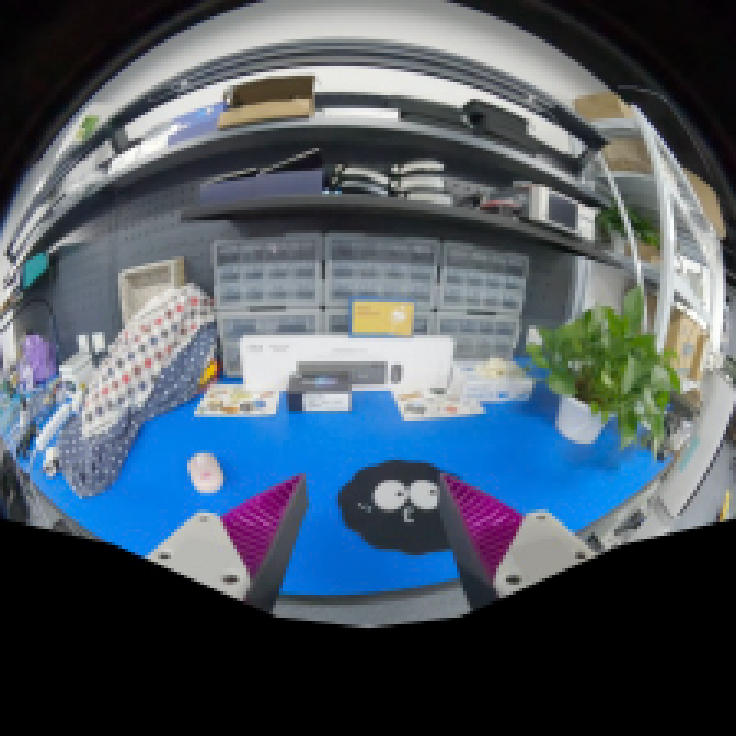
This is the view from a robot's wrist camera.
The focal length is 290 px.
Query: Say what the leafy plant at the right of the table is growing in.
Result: The leafy plant is in a white pot.
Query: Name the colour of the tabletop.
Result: The tabletop is bright blue.
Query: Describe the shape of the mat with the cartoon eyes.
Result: Roughly round with a wavy edge
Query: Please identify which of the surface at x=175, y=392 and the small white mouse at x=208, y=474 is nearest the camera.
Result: small white mouse at x=208, y=474
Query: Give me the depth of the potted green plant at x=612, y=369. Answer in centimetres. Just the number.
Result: 40.8
